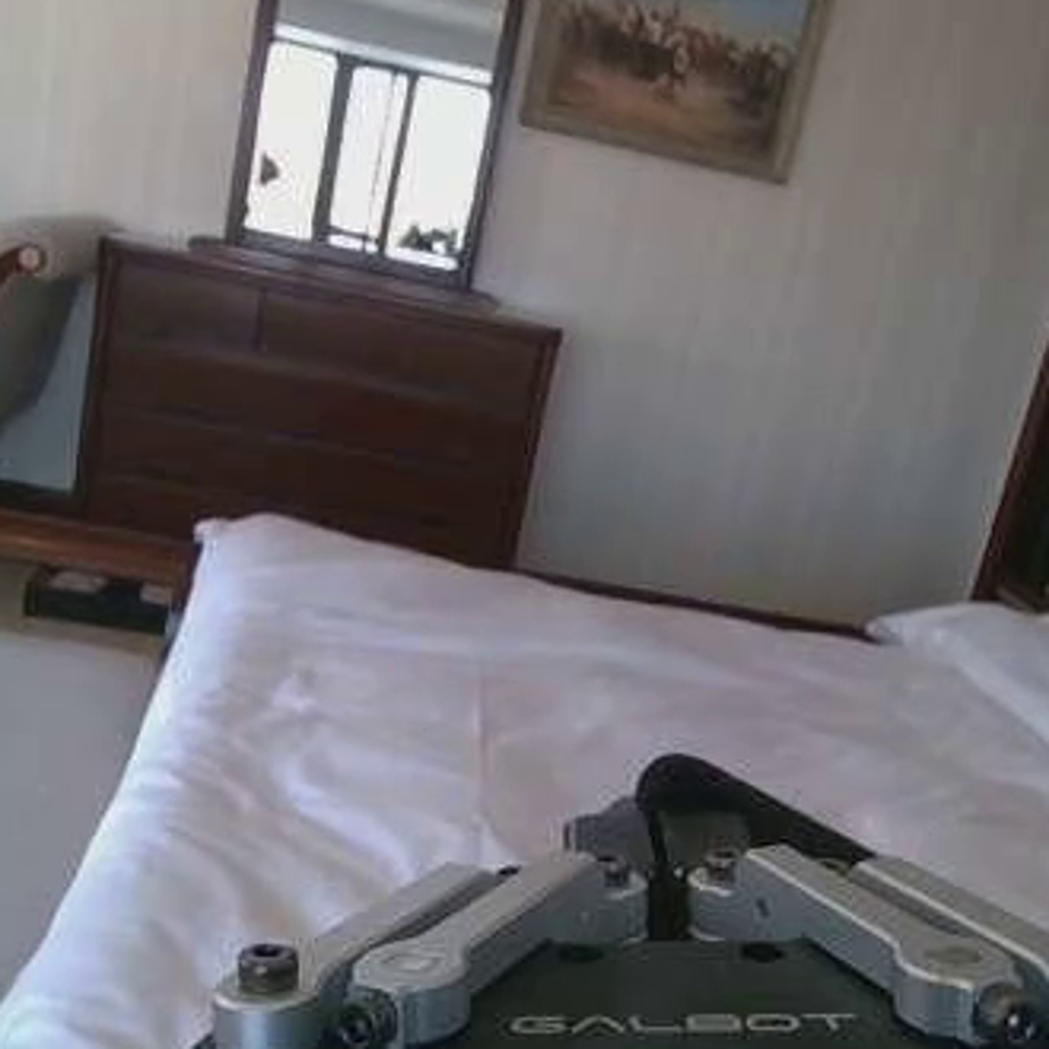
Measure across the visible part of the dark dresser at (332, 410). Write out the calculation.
Real span ≈ 113.3 cm
Edge pixels: (91, 381), (540, 435)
Span in the image = √((540 - 91)² + (435 - 381)²) = 452 px
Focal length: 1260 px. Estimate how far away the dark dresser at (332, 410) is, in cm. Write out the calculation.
Depth = focal length × real span / span in the image = 1260 × 113.3 / 452 = 315.8 cm
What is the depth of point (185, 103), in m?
3.418
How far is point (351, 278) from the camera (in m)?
3.238
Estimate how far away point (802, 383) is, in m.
3.839
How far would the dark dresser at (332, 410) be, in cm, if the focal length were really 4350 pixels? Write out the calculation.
Depth = focal length × real span / span in the image = 4350 × 113.3 / 452 = 1090.4 cm
